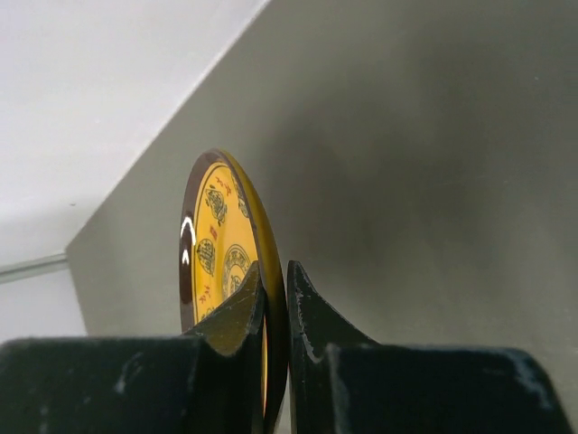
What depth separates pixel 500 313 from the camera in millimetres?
159

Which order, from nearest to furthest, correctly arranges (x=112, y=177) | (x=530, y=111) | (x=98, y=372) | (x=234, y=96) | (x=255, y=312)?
(x=98, y=372)
(x=255, y=312)
(x=530, y=111)
(x=234, y=96)
(x=112, y=177)

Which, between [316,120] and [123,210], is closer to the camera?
[316,120]

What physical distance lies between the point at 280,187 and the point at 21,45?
0.18 meters

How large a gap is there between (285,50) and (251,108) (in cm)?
4.8

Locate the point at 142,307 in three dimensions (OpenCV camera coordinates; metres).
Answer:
(-0.191, 0.115, 0.459)

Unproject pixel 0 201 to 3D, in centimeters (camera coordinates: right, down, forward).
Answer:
(-33.0, -2.1, 40.0)

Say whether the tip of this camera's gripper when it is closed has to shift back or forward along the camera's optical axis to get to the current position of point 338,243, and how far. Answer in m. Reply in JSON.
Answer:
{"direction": "forward", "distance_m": 0.069}

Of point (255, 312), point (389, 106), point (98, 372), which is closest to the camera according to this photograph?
point (98, 372)

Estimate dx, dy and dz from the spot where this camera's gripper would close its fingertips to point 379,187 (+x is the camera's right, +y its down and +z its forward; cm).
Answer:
(5.3, -3.8, 4.3)

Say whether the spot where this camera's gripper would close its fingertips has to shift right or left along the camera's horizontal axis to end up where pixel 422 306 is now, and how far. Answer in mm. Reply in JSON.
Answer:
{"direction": "right", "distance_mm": 74}

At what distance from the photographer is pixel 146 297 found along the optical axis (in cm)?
44.2

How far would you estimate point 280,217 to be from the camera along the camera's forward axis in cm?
25.0

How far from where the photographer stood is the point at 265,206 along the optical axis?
0.848 ft

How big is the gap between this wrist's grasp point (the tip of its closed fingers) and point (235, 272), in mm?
47

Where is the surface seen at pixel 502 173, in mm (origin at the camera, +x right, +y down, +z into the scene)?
(91, -20, 150)

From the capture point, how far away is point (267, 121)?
0.802ft

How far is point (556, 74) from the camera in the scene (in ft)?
0.43

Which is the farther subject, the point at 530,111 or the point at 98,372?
the point at 530,111

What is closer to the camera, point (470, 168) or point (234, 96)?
point (470, 168)

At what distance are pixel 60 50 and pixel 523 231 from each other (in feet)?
0.91

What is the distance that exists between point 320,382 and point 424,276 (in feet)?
0.53

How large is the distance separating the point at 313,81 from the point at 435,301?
0.465ft

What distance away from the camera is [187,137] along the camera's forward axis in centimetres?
31.9

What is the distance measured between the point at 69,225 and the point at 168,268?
293 mm

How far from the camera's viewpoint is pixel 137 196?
41.5 cm

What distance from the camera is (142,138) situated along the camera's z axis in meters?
0.36
